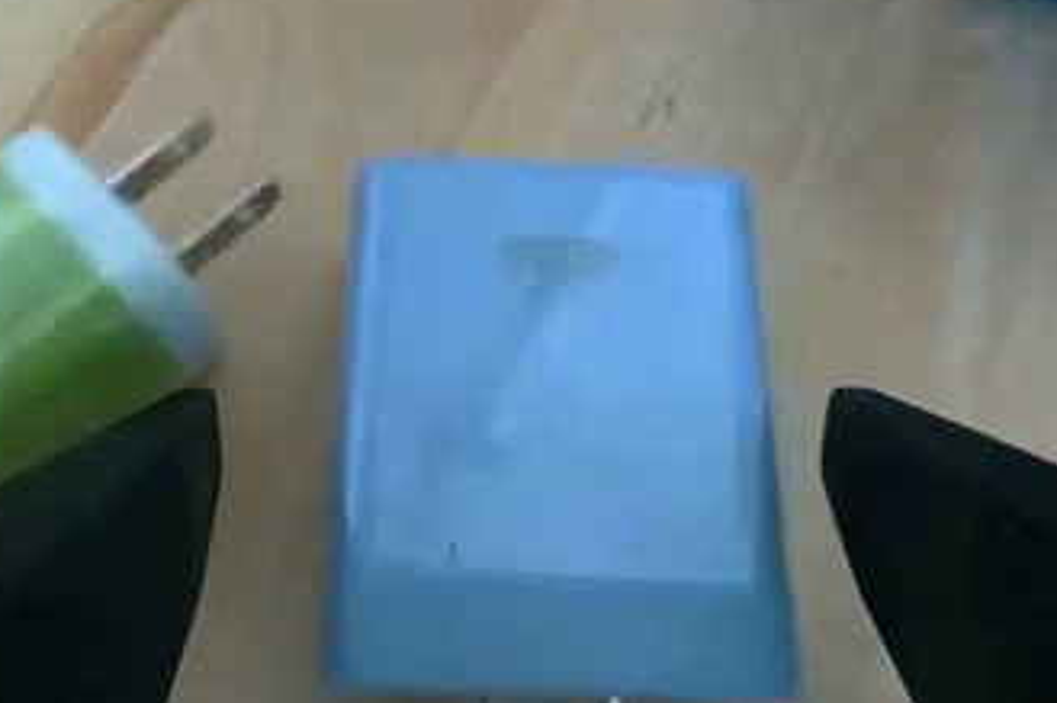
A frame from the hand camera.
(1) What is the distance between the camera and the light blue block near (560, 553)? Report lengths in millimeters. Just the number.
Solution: 97
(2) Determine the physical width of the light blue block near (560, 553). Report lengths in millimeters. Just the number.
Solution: 42
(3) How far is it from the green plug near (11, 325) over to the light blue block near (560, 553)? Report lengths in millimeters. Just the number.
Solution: 57
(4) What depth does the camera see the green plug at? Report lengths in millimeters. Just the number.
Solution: 102
